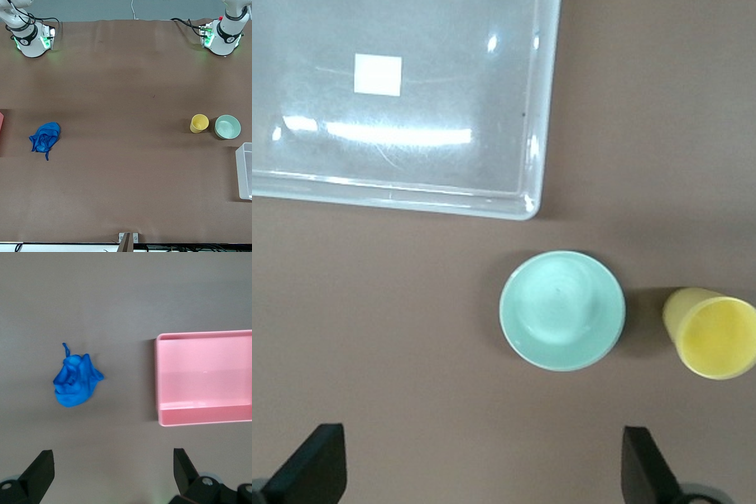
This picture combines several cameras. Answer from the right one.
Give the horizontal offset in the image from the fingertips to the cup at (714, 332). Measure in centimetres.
Best guess: 21.1 centimetres right.
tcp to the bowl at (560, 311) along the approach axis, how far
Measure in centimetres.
Approx. 35.1 centimetres.
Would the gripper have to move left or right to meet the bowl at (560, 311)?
Right for the bowl at (560, 311).
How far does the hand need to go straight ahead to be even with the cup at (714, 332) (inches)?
Something like 12.7 inches.
